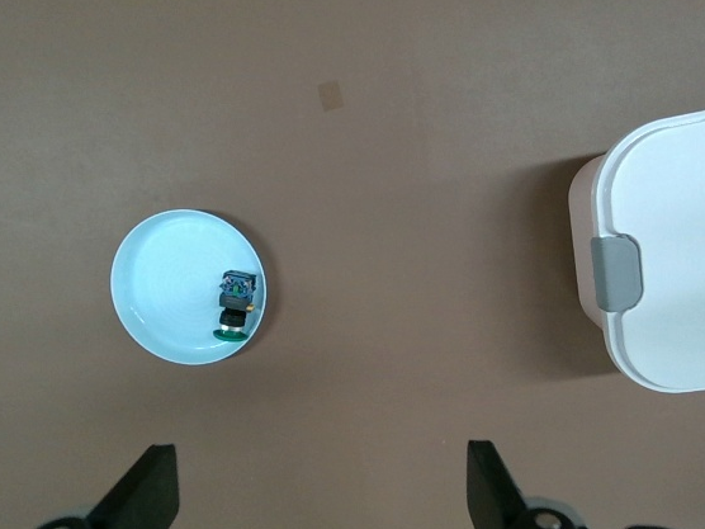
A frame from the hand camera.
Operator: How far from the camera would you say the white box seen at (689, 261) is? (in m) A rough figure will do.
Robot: Somewhere near 0.40 m.
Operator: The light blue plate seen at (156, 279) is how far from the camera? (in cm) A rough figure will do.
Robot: Depth: 59 cm.
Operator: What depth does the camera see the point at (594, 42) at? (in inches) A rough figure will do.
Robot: The point at (594, 42) sits about 21 in away.
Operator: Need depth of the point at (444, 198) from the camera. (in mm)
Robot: 557 mm, roughly.
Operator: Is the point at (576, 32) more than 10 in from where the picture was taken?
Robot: Yes
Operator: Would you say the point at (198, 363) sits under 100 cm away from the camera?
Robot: Yes
